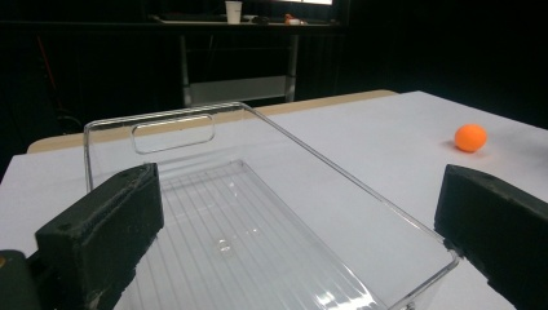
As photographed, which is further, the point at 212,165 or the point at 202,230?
the point at 212,165

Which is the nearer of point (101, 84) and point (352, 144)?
point (352, 144)

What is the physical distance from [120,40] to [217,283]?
133.0 centimetres

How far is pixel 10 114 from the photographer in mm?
946

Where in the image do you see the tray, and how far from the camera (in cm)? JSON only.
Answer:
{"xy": [259, 194], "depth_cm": 30.4}

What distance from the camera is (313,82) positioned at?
7.546ft

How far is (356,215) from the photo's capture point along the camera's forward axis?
20.5 centimetres

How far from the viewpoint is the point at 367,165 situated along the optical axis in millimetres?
373

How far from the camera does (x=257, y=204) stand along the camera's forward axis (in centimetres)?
28.8

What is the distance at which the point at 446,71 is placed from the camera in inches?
30.11

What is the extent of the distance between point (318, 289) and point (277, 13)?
1784 mm

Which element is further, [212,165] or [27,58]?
[27,58]

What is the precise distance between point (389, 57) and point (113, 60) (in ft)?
3.852

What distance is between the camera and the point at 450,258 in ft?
0.467

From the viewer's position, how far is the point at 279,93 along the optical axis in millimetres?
2039

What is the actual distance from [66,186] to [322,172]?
272 mm

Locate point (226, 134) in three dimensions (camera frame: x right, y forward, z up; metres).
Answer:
(-0.063, 0.377, 0.027)

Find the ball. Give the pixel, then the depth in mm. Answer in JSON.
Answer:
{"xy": [469, 137], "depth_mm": 407}

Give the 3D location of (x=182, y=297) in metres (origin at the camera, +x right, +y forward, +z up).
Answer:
(-0.064, 0.196, -0.100)
